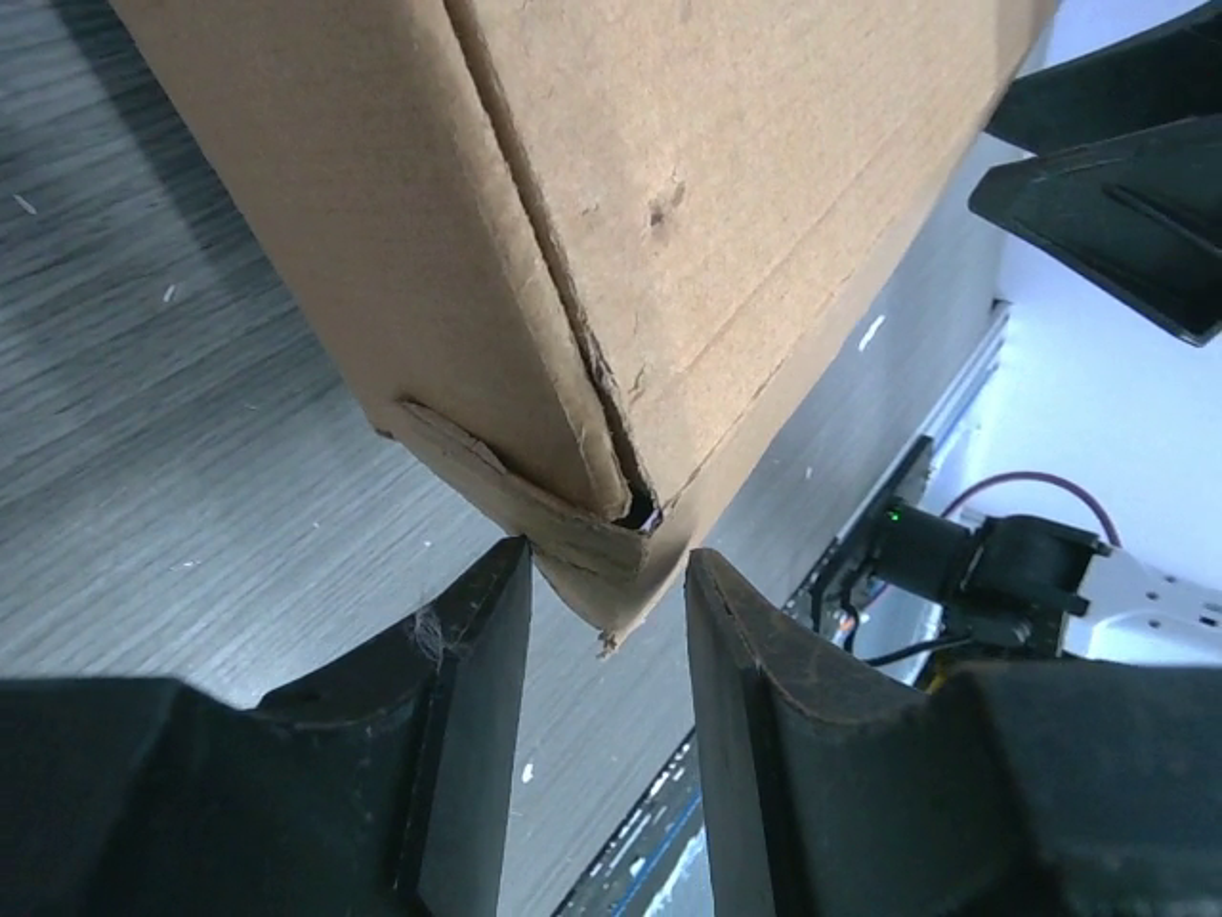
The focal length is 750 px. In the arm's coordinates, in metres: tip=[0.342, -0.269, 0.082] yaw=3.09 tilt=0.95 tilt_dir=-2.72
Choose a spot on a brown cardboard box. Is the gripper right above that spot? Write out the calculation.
Brown cardboard box: at (764, 213)
Spot straight below the gripper: (389, 444)
Error right in the picture ≈ 0.024 m
Error up in the picture ≈ 0.063 m
Picture right, in the arm's axes = (cos(yaw), sin(yaw)) = (cos(3.09), sin(3.09)) = (-0.999, 0.052)
Picture up, in the arm's axes = (-sin(yaw), cos(yaw)) = (-0.052, -0.999)
Move = error right × picture right + error up × picture up = 0.024 × (-0.999, 0.052) + 0.063 × (-0.052, -0.999) = (-0.027, -0.062) m
Goal = tip + move = (0.342, -0.269) + (-0.027, -0.062) = (0.315, -0.331) m
Distance to move = √((-0.027)² + (-0.062)²) = 0.068 m
Lined up (within 0.02 m)? 0.068 ≥ 0.02, so no
